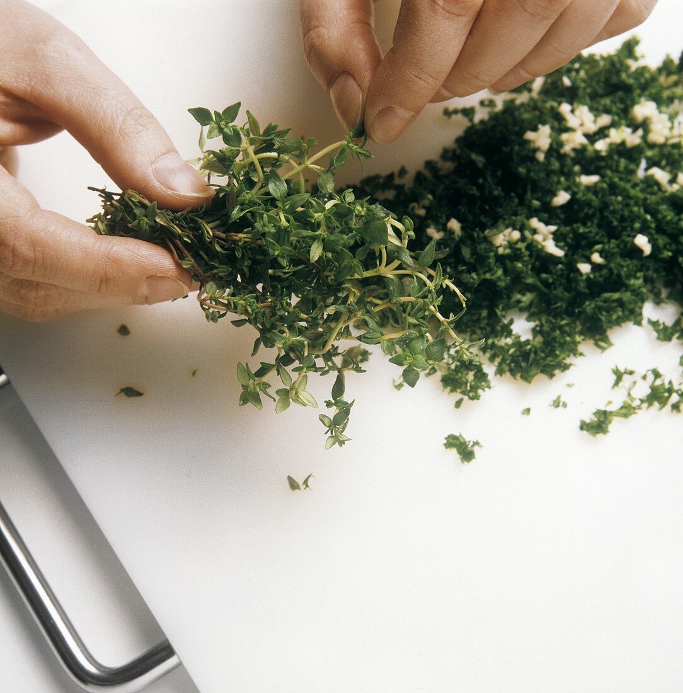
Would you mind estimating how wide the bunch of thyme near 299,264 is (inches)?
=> 2.5 in
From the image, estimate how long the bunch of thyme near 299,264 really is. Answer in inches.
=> 3.7 in
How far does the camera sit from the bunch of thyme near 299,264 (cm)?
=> 26.1 cm
